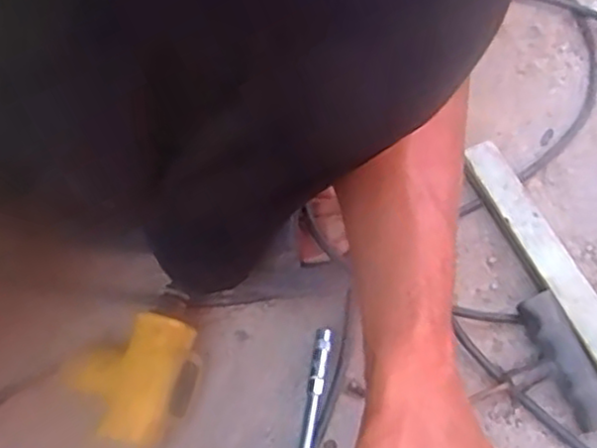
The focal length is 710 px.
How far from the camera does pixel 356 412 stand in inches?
18.62

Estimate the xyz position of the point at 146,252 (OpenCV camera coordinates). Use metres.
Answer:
(-0.118, 0.023, 0.552)

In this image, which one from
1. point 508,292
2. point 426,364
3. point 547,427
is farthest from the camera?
point 508,292

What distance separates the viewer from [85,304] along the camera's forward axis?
0.538m

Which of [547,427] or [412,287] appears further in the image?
[547,427]

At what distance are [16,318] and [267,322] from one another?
0.618ft

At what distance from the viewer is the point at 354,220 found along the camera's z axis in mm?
375

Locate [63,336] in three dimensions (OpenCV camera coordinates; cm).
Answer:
(-17.3, 8.4, 52.2)

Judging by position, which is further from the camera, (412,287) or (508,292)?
(508,292)

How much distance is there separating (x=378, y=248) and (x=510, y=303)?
0.204 metres

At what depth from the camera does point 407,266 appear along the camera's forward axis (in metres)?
0.338

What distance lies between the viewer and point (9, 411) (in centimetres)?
47.4

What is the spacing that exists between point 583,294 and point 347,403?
0.180m

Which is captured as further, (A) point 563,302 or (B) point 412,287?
(A) point 563,302

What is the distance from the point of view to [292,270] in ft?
1.659

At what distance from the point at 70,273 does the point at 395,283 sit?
30.8cm

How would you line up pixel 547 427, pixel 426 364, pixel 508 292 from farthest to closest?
pixel 508 292, pixel 547 427, pixel 426 364

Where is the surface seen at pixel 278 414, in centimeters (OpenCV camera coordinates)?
(-1.4, 13.2, 47.9)

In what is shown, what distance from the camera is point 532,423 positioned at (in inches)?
18.32

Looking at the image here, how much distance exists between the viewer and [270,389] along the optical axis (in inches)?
19.33

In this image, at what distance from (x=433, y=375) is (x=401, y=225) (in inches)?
2.87

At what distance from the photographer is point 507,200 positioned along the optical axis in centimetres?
53.7

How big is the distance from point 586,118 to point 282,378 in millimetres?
332
